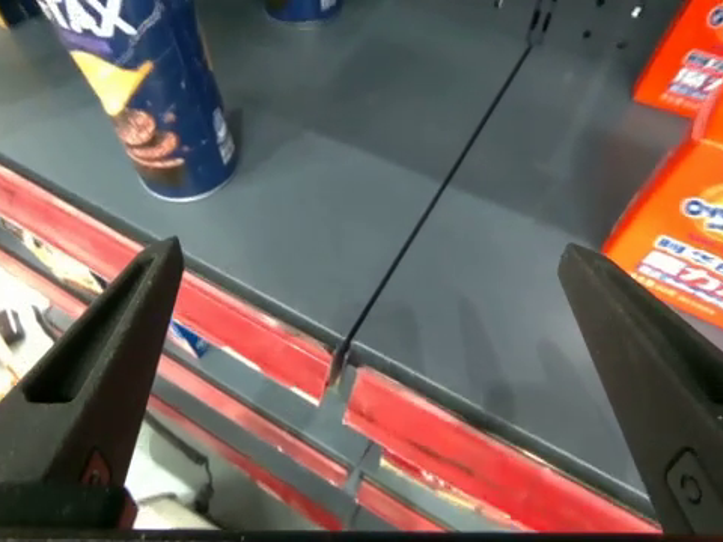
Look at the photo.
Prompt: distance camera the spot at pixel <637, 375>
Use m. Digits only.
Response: 0.093

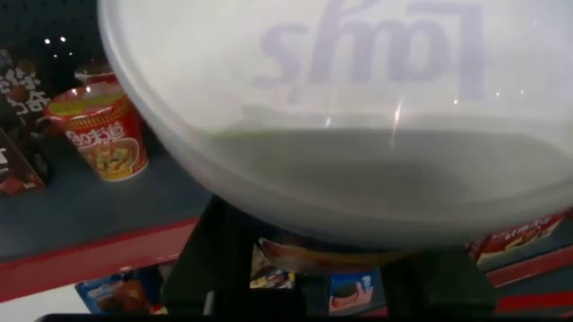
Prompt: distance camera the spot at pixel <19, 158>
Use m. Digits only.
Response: 0.341

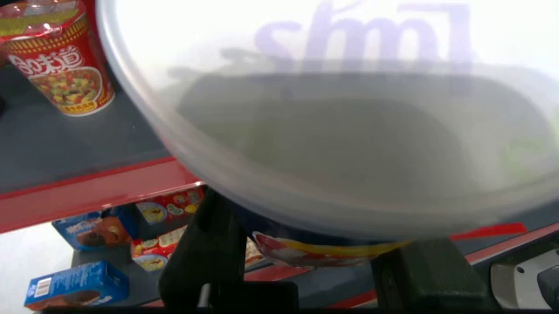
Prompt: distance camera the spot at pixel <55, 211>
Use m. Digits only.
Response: 0.283

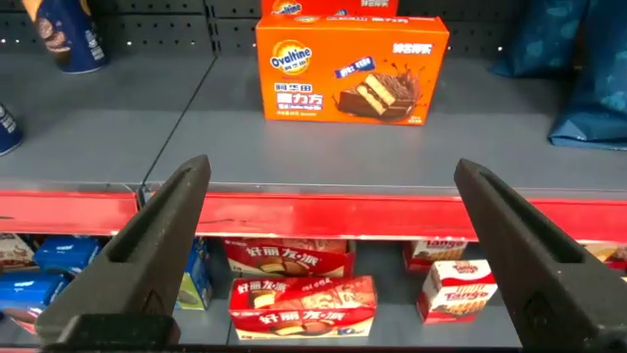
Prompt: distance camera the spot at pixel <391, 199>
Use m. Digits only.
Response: 0.291

